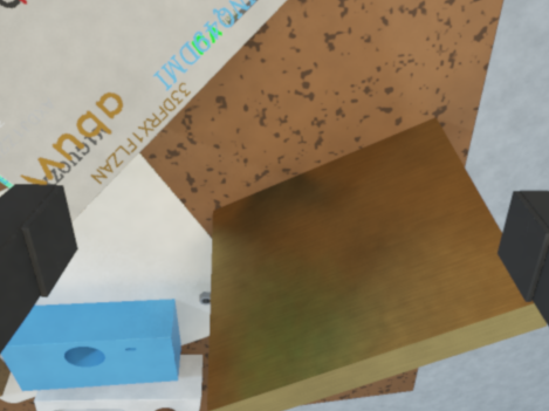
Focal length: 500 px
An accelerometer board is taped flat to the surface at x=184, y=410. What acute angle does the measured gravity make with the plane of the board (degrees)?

90

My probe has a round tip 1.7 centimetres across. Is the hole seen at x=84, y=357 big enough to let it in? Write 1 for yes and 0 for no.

1

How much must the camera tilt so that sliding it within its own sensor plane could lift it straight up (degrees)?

46

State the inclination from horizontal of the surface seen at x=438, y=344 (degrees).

0

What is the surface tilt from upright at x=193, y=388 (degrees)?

0

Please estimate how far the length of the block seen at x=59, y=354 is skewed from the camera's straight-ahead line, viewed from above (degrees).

83

